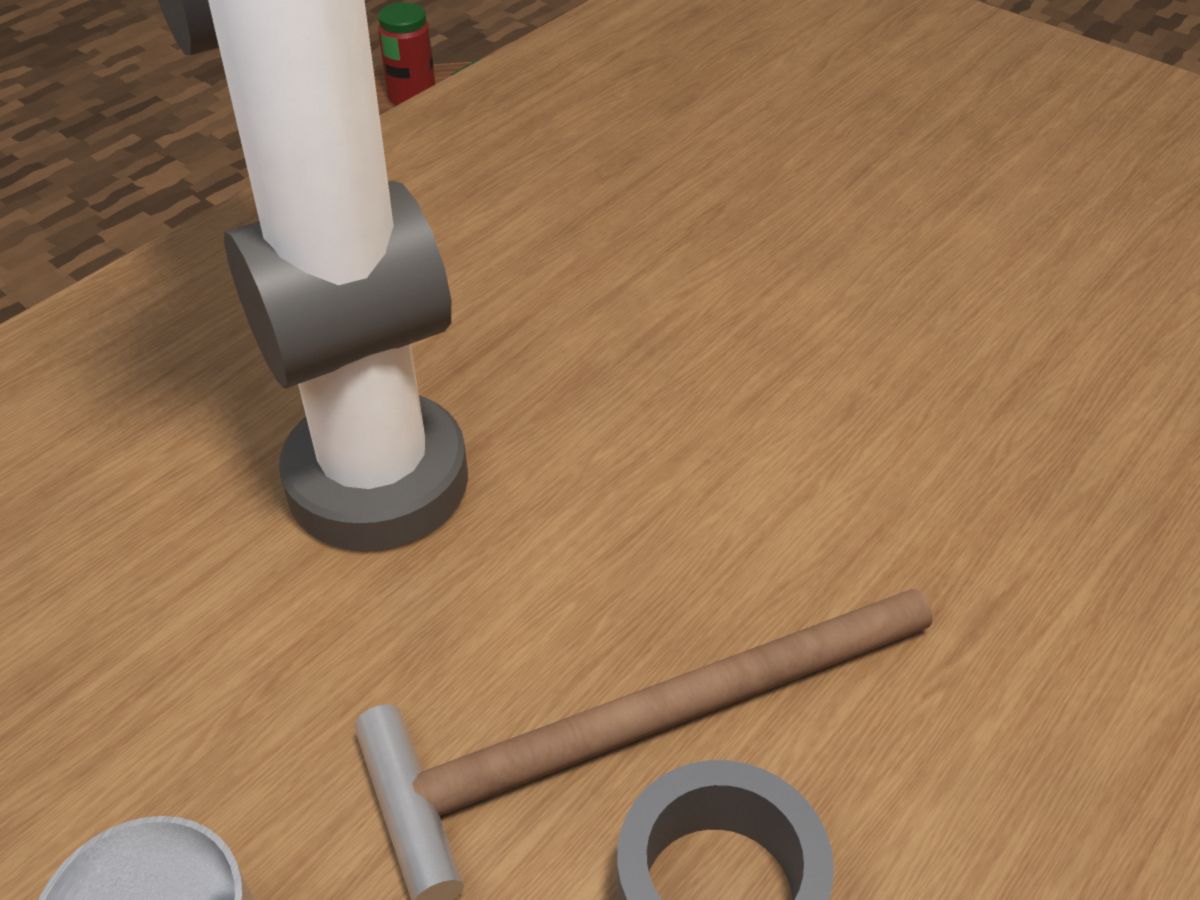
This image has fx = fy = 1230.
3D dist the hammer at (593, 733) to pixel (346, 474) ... 0.232 metres
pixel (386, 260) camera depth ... 0.668 metres
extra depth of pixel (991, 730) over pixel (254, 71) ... 0.132 metres
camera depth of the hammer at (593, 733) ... 0.668 metres
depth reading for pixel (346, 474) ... 0.770 metres
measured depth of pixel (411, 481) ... 0.781 metres
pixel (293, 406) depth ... 0.880 metres
